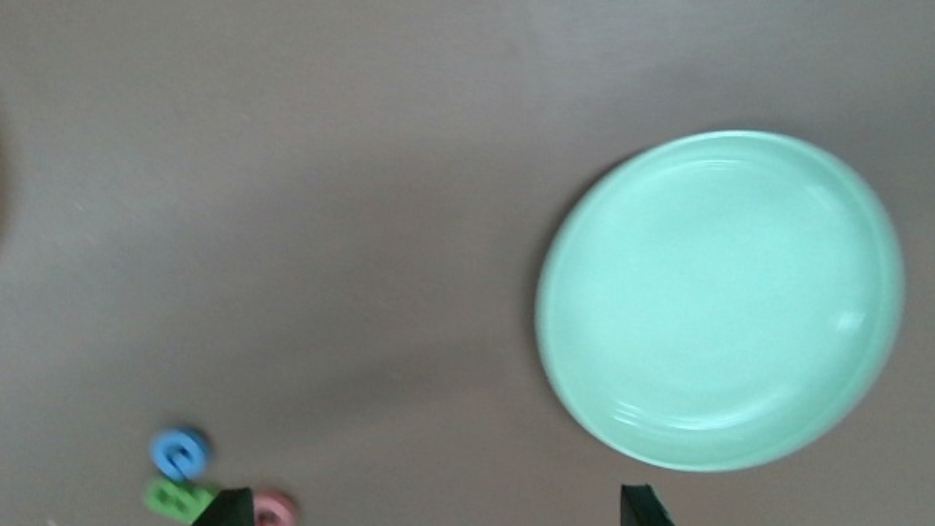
Prompt: Left or right: which way must the jaws travel to line up with the mint green plate at column 719, row 305?
Response: Right.

Prompt: In the wrist image, what vertical offset does the mint green plate at column 719, row 305 have from the end effector's pointing axis?
Response: Up 1.6 cm.

Prompt: How far is the mint green plate at column 719, row 305 from me, looking through this camera?
Response: 36.5 cm.

